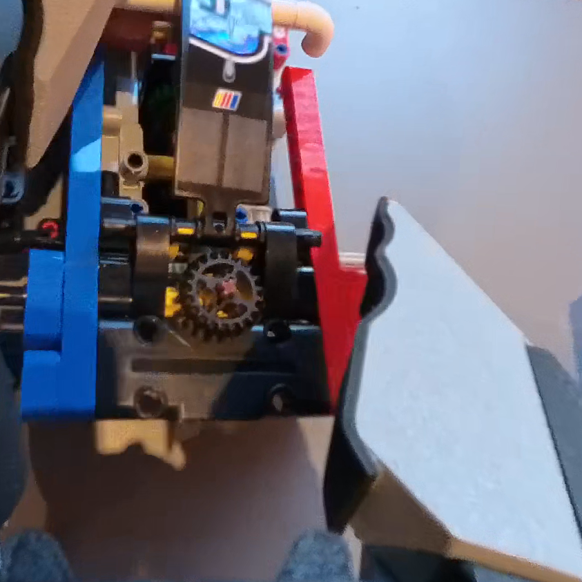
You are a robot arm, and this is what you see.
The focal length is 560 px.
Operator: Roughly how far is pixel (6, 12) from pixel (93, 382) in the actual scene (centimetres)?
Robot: 15.3 cm
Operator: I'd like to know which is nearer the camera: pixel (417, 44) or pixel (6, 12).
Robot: pixel (6, 12)
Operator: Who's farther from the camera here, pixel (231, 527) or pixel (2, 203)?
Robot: pixel (231, 527)
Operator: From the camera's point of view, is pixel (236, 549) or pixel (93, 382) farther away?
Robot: pixel (236, 549)
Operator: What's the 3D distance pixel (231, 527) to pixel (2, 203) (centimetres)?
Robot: 11.4 cm
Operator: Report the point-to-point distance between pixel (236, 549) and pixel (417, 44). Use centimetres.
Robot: 22.0 cm
